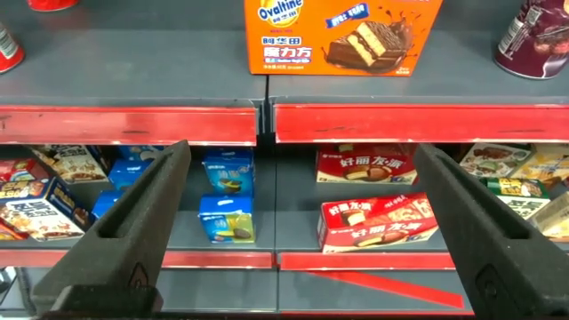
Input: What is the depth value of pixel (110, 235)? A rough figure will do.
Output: That's 8cm.
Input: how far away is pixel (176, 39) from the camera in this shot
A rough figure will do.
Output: Estimated at 36cm.
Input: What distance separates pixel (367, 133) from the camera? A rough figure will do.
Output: Looks like 30cm.
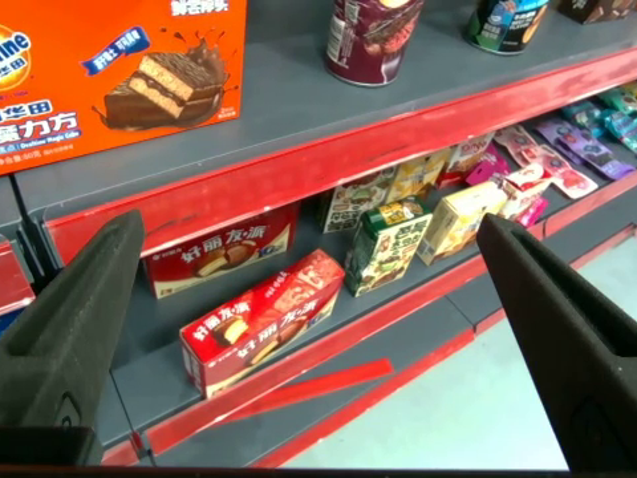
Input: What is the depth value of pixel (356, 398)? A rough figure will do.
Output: That's 100cm.
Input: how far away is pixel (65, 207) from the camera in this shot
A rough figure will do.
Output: Estimated at 24cm.
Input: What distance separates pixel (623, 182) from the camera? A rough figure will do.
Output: Looks like 101cm.
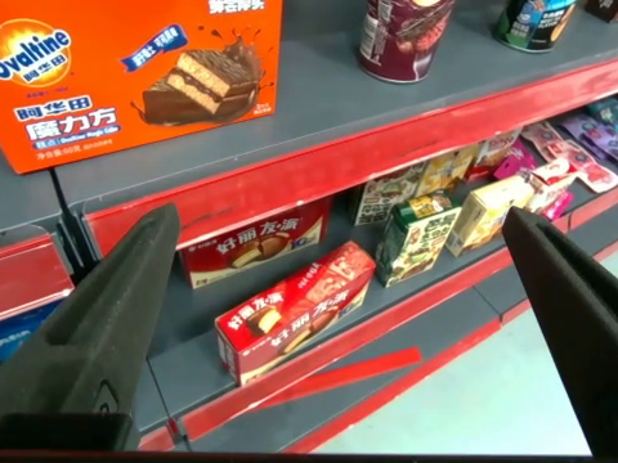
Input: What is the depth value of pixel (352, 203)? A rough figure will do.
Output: That's 79cm.
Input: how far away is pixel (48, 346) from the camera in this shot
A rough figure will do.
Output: Estimated at 7cm.
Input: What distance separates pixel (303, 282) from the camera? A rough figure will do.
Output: Looks like 57cm.
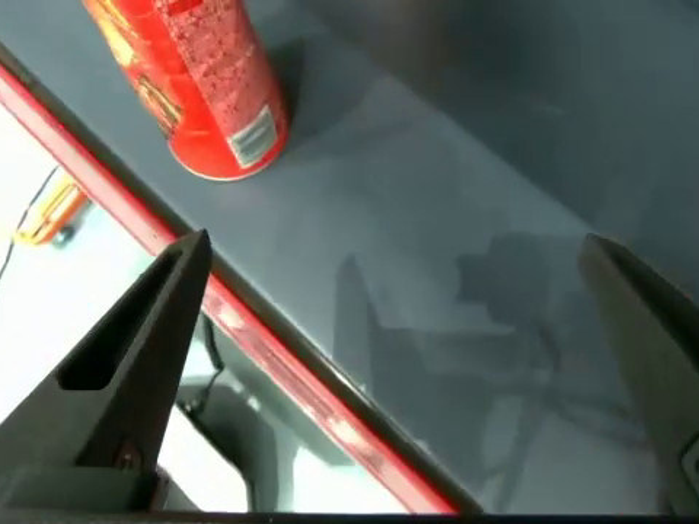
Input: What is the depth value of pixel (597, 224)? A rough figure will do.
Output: That's 25cm.
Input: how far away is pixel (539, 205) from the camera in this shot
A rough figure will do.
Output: Estimated at 25cm.
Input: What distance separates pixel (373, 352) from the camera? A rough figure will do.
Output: Looks like 24cm.
